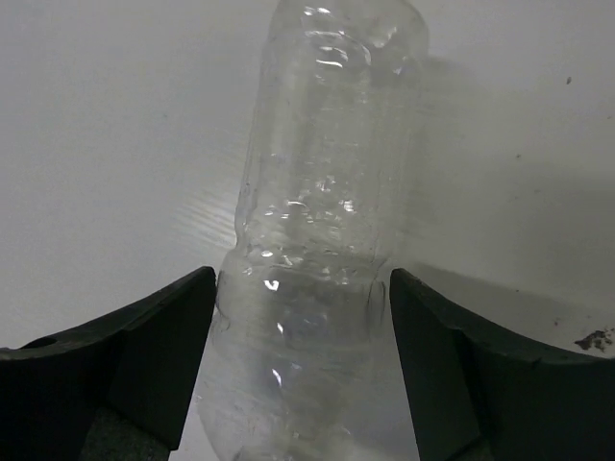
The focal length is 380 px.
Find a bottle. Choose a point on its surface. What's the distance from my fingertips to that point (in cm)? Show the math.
Where the fingertips would meet: at (301, 276), depth: about 14.9 cm
Bottle: at (286, 357), depth: about 17.8 cm
Ahead = object depth - fingertip depth = 17.8 - 14.9 = 2.9 cm
Right of the fingertips: about -0.8 cm
Down from the fingertips: about 4.2 cm
Total distance = sqrt(ahead^2 + right^2 + down^2) = sqrt(2.9^2 + (-0.8)^2 + 4.2^2) = 5.2 cm
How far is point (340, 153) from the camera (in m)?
0.175
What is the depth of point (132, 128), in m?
0.208
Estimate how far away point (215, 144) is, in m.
0.195
